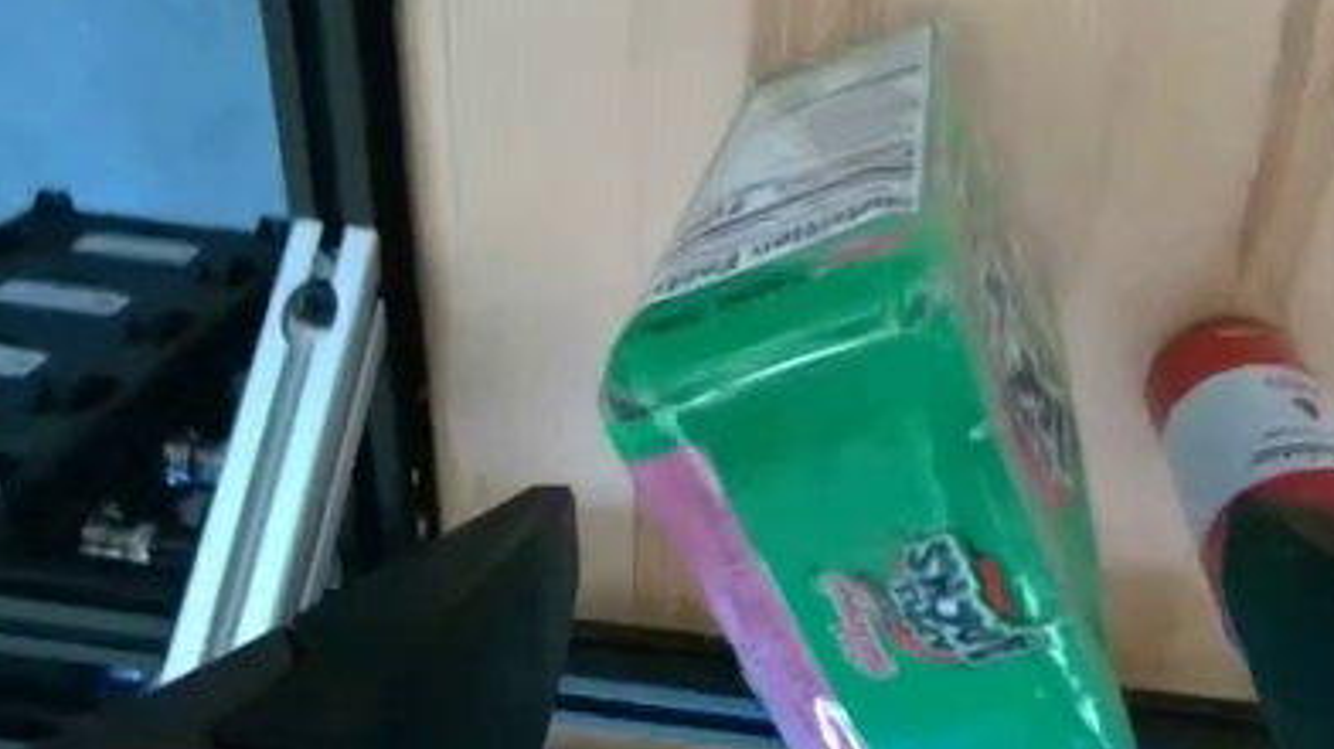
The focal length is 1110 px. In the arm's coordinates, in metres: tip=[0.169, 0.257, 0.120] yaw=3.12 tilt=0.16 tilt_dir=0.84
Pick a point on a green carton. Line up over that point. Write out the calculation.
Green carton: at (832, 389)
Where the gripper would land: (915, 481)
Error right in the image ≈ -0.009 m
Error up in the image ≈ 0.010 m
Image right, in the arm's axes = (cos(yaw), sin(yaw)) = (cos(3.12), sin(3.12)) = (-1.000, 0.022)
Image up, in the arm's axes = (-sin(yaw), cos(yaw)) = (-0.022, -1.000)
Move = error right · image right + error up · image up = -0.009 · (-1.000, 0.022) + 0.010 · (-0.022, -1.000) = (0.009, -0.010) m
Target = tip + move = (0.169, 0.257) + (0.009, -0.010) = (0.178, 0.247) m
Distance to move = √(0.009² + (-0.010)²) = 0.013 m
Lined up to begin with (within 0.02 m)? 0.013 < 0.02, so yes
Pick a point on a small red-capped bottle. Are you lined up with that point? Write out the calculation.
Small red-capped bottle: at (1247, 420)
Where the gripper would land: (915, 481)
Error right in the image ≈ 0.063 m
Error up in the image ≈ -0.041 m (measured in the arm's xy plane; from this camera angle, the point appears above the landing spot)
Image right, in the arm's axes = (cos(yaw), sin(yaw)) = (cos(3.12), sin(3.12)) = (-1.000, 0.022)
Image up, in the arm's axes = (-sin(yaw), cos(yaw)) = (-0.022, -1.000)
Move = error right · image right + error up · image up = 0.063 · (-1.000, 0.022) + (-0.041) · (-0.022, -1.000) = (-0.062, 0.042) m
Target = tip + move = (0.169, 0.257) + (-0.062, 0.042) = (0.107, 0.299) m
Distance to move = √((-0.062)² + 0.042²) = 0.075 m
Lined up (within 0.02 m)? 0.075 ≥ 0.02, so no
